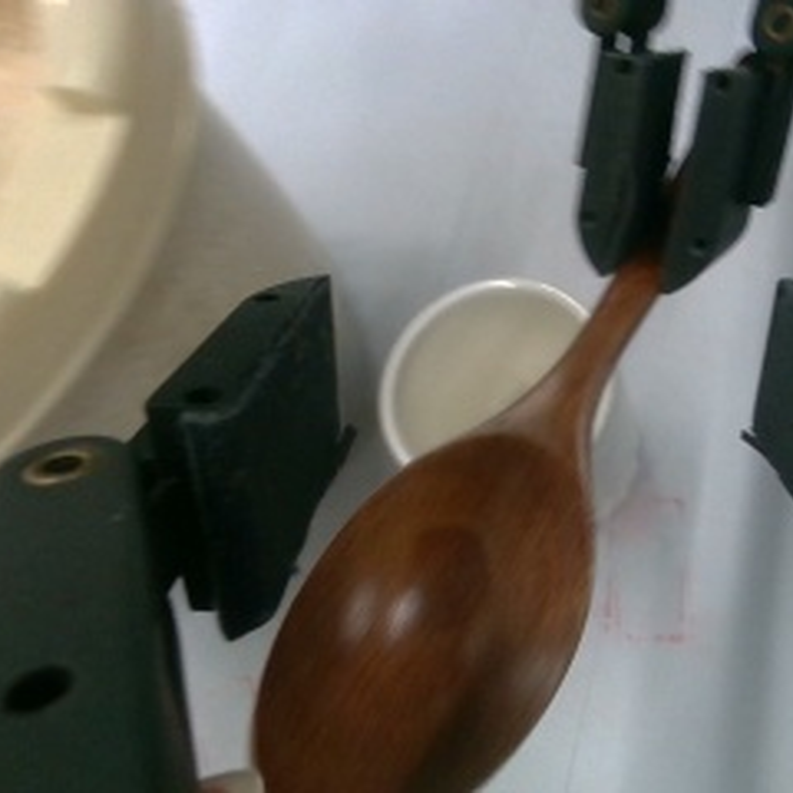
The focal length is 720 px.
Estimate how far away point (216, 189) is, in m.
0.19
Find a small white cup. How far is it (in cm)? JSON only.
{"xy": [480, 345], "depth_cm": 21.6}
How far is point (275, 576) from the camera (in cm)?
8.9
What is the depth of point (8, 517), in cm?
6.8
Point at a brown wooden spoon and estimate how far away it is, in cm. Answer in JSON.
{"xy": [427, 642], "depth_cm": 8.4}
